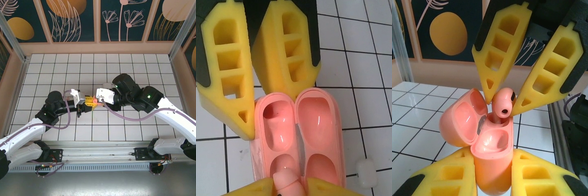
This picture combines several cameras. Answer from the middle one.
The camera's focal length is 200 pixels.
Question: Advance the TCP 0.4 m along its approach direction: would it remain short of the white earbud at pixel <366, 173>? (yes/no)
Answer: no

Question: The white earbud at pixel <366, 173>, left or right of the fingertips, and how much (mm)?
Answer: 166 mm right

